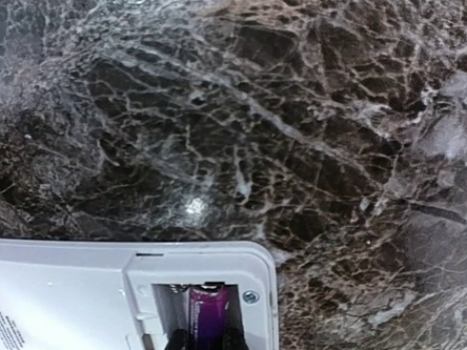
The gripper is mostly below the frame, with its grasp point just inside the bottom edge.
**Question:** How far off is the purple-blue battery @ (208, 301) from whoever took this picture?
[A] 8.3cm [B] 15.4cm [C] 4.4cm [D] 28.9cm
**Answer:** A

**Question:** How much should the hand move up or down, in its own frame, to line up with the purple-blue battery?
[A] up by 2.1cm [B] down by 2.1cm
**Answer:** A

